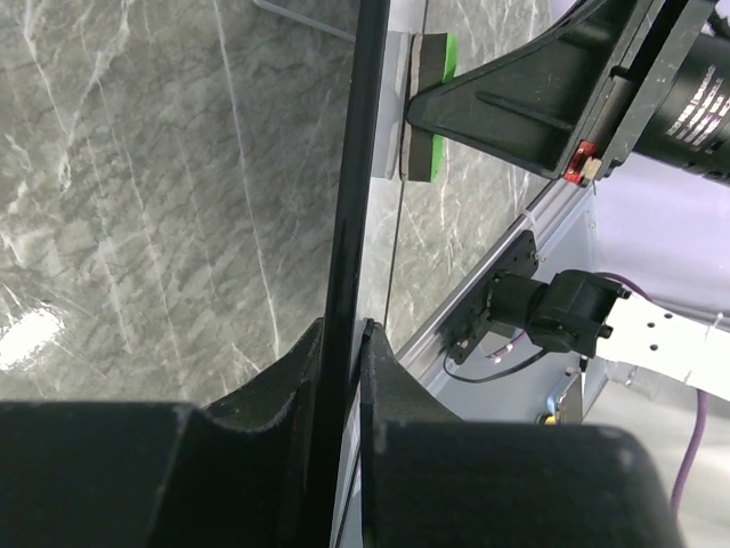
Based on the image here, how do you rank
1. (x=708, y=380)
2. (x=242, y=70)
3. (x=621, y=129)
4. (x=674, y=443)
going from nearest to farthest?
(x=621, y=129), (x=242, y=70), (x=708, y=380), (x=674, y=443)

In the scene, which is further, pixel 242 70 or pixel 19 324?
pixel 242 70

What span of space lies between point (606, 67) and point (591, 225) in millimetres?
614

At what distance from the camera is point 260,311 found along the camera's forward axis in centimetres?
35.6

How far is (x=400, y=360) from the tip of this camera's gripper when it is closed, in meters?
0.35

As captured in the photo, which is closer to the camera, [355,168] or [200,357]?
[355,168]

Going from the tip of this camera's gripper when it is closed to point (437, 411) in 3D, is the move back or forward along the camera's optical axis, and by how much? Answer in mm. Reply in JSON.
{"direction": "back", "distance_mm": 72}

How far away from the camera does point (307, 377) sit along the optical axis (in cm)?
9.5

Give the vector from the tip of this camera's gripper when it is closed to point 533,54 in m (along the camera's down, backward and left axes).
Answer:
(-0.116, -0.047, -0.081)

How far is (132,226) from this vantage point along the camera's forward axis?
0.28 metres

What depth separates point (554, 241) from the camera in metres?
0.66

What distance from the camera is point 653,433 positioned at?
3.148 ft

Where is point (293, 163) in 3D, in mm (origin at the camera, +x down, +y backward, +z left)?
(-87, -346, 54)

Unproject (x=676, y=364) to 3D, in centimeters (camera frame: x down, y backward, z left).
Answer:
(8.0, -40.4, -28.7)

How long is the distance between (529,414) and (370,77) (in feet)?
2.50

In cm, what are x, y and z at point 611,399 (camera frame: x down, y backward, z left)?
(27.5, -99.6, -55.9)

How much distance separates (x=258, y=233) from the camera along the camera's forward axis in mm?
339

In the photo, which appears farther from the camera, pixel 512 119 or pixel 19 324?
pixel 19 324

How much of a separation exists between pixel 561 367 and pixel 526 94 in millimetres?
690

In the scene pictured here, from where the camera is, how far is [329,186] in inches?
14.64

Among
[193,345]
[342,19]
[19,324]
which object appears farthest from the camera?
[342,19]

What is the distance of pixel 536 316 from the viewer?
0.47 meters

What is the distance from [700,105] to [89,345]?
0.35 metres

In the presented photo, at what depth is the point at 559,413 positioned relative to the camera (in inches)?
30.59

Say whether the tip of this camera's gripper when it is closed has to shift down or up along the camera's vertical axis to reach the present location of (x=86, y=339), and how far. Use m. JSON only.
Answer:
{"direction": "down", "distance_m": 0.021}

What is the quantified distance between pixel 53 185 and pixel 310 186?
17.5 centimetres

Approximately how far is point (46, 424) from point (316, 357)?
7.4 cm
